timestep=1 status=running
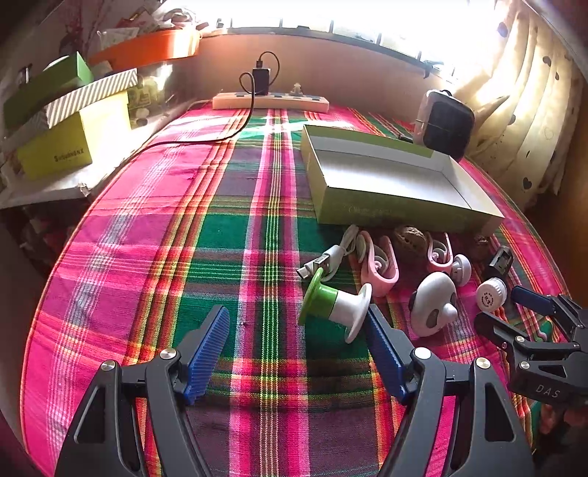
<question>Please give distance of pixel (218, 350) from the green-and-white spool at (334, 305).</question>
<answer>0.059 m</answer>
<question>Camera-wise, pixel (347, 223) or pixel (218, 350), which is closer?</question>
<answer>pixel (218, 350)</answer>
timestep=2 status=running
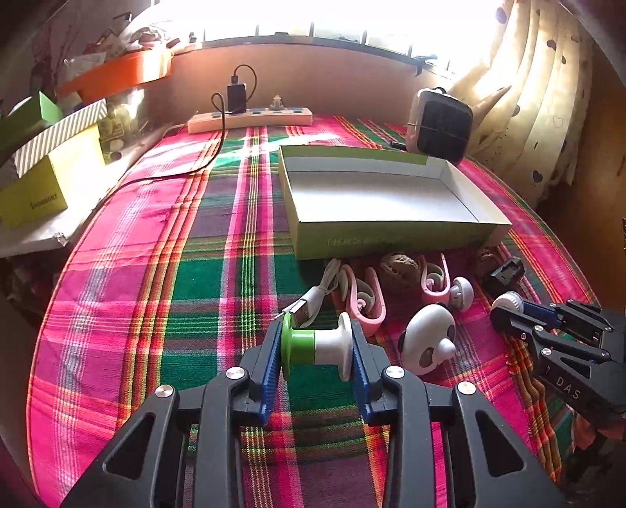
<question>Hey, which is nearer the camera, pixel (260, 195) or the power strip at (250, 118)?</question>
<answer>pixel (260, 195)</answer>
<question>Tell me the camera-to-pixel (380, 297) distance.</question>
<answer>0.143 m</answer>
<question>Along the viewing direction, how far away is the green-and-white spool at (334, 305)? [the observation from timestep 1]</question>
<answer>0.105 m</answer>
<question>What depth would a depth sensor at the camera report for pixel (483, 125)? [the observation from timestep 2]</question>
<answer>0.515 m</answer>
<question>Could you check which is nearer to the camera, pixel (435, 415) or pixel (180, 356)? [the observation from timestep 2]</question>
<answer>pixel (435, 415)</answer>
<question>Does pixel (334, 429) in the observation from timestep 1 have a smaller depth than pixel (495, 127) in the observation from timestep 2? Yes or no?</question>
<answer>yes</answer>
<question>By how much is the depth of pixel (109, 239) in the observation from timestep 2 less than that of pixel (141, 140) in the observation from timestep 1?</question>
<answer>0.112 m</answer>
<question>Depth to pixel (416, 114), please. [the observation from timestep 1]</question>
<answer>0.540 m</answer>
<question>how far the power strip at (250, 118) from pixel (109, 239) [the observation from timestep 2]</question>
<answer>0.352 m</answer>
